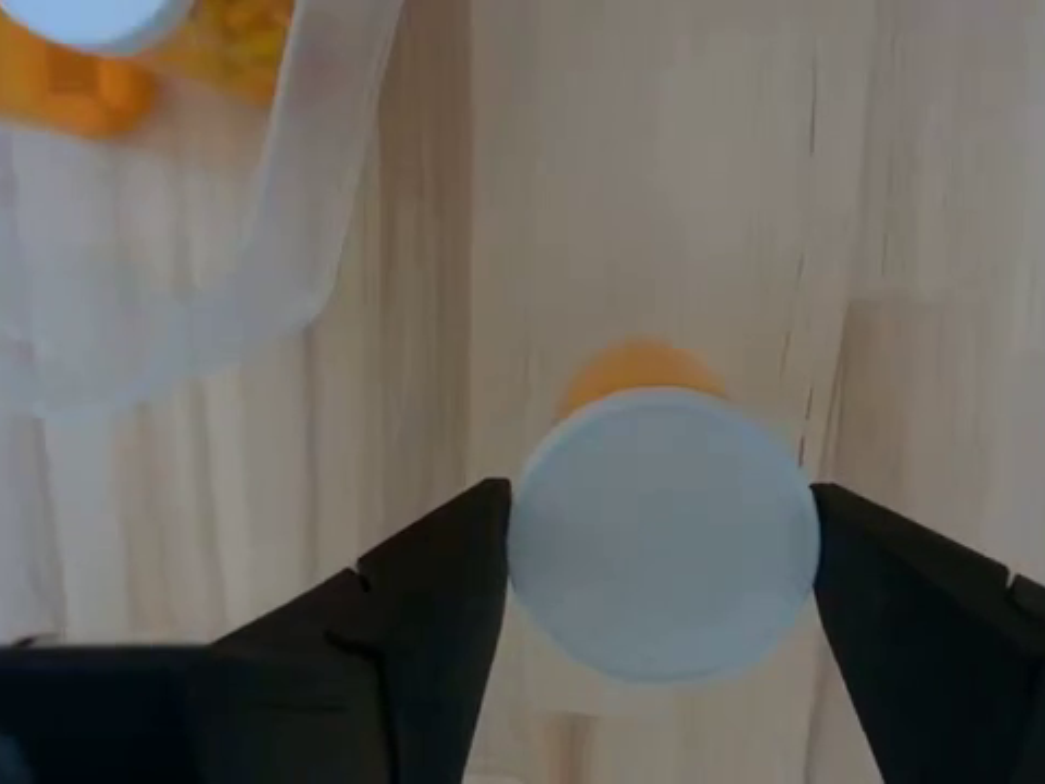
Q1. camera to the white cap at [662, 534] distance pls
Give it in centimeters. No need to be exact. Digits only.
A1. 10

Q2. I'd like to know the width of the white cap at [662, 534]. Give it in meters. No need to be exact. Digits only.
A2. 0.04

